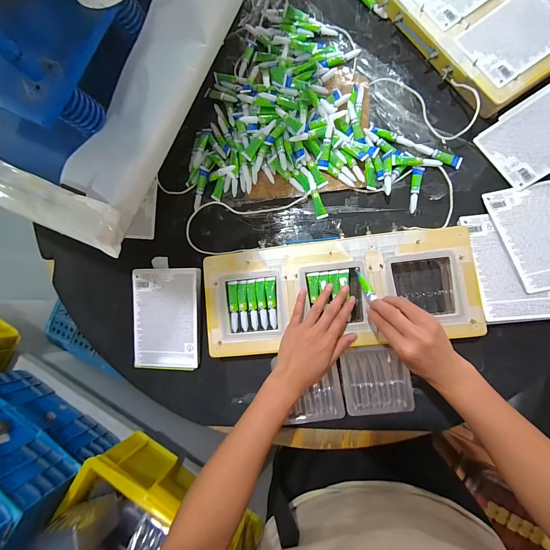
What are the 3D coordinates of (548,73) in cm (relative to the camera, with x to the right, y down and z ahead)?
(44.1, -32.5, 41.6)

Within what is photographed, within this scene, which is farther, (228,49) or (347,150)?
(228,49)

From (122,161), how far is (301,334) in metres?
0.344

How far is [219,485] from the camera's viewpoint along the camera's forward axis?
1.117ft

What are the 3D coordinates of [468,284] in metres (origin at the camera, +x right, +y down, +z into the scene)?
(0.294, 0.014, 0.407)

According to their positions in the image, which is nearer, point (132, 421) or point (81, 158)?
point (81, 158)

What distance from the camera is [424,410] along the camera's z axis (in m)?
0.455

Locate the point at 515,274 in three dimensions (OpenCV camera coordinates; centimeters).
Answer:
(36.5, -0.2, 40.4)

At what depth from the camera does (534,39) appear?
0.411 meters

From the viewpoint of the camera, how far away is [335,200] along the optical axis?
485 millimetres

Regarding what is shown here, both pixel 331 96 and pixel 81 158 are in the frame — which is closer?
pixel 81 158

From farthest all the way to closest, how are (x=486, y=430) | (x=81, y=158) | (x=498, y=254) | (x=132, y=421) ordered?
(x=132, y=421)
(x=498, y=254)
(x=81, y=158)
(x=486, y=430)

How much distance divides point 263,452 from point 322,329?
17.7 centimetres

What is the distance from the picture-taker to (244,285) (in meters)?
0.465

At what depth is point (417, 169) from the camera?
46.0cm

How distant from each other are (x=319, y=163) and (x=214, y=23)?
9.66 inches

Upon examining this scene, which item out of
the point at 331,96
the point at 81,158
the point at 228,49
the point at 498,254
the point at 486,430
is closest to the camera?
the point at 486,430

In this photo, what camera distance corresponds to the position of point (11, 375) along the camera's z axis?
73.3cm

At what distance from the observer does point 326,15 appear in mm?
513

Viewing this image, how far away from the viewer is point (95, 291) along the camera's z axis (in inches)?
21.27

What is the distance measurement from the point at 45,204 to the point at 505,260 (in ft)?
2.213

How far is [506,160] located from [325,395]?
48.7 cm

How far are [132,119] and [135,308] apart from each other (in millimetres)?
303
